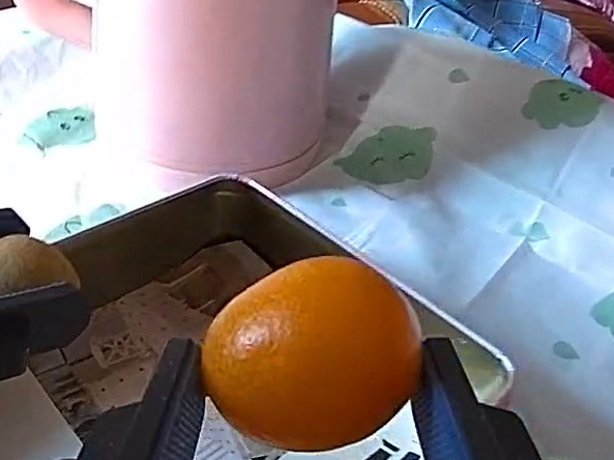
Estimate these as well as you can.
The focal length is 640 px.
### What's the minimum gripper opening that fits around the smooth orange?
approx. 1.5 in

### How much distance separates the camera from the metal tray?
approx. 8.0 in

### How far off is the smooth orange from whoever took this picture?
approx. 4.0 in

